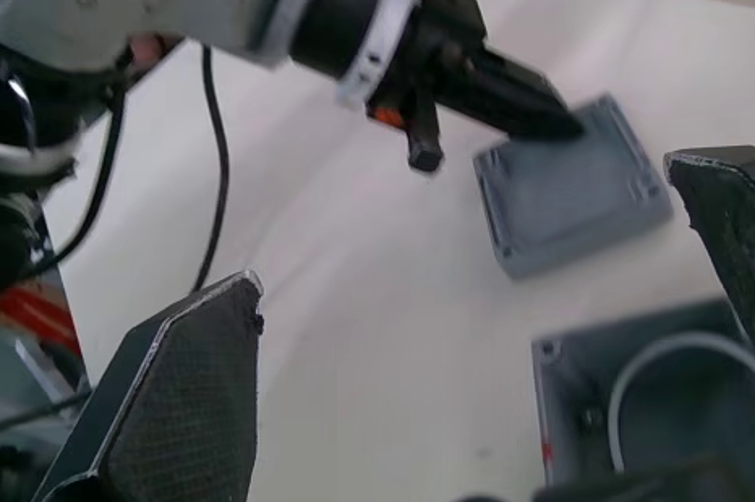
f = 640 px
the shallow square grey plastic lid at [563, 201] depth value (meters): 0.27
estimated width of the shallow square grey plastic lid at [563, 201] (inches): 3
